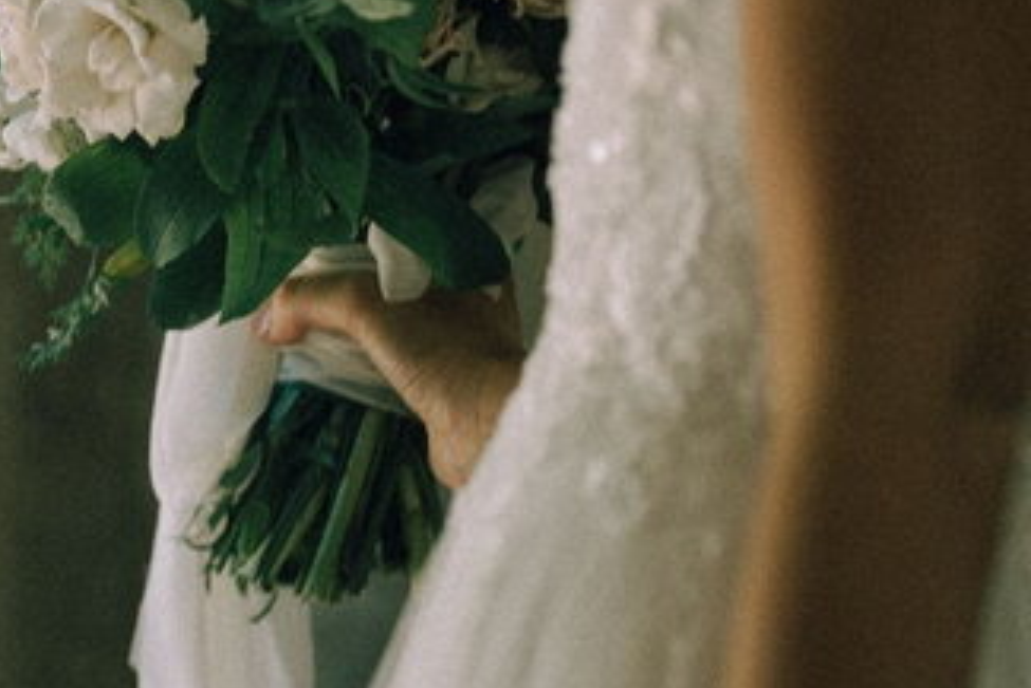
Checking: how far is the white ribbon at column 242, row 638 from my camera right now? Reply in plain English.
The camera depth at the white ribbon at column 242, row 638 is 146.0 cm.
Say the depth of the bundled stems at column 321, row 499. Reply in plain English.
The picture puts the bundled stems at column 321, row 499 at a depth of 139.4 cm.
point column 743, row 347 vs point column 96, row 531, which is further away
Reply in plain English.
Between point column 96, row 531 and point column 743, row 347, the one that lies farther from the camera is point column 96, row 531.
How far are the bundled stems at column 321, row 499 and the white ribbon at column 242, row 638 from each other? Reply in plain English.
From the bundled stems at column 321, row 499 to the white ribbon at column 242, row 638 it is 9.9 cm.
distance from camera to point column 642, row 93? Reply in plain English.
The camera depth at point column 642, row 93 is 99.1 cm.
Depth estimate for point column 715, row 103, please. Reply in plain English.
Point column 715, row 103 appears at a camera distance of 97.8 cm.
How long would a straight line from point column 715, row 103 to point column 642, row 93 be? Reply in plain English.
In the real scene, point column 715, row 103 and point column 642, row 93 are separated by 2.4 cm, point to point.
